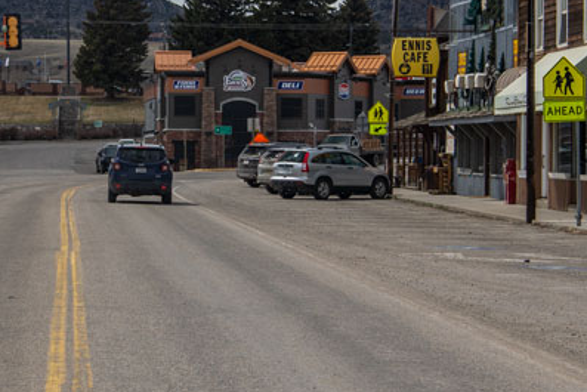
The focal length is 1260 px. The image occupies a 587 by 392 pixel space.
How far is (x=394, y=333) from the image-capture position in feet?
43.0

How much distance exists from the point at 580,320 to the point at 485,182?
3217 cm

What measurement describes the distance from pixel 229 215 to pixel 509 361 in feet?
78.7

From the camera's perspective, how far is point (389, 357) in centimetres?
1159

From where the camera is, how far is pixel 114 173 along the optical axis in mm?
39943

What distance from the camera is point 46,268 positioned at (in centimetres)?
1918

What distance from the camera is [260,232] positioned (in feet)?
93.4

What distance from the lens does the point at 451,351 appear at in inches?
474

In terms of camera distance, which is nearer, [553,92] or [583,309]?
[583,309]

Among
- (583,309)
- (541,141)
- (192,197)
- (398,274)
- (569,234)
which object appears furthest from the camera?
(192,197)

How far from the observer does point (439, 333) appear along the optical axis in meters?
13.2

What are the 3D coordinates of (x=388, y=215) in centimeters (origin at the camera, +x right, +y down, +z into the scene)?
(273, 56, 3654)

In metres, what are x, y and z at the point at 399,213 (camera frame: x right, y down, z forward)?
(3.14, 0.53, 37.38)

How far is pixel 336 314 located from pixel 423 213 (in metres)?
23.2

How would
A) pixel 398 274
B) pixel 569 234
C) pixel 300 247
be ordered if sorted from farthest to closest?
pixel 569 234, pixel 300 247, pixel 398 274

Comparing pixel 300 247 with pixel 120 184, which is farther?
pixel 120 184

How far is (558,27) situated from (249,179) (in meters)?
21.5

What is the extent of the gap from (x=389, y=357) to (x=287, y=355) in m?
0.94

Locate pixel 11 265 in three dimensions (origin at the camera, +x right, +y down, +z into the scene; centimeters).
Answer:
(-447, 110, 1966)

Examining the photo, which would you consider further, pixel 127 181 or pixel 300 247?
pixel 127 181

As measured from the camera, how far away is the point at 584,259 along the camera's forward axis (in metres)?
22.8

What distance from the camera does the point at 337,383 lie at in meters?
10.2

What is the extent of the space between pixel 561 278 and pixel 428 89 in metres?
34.4
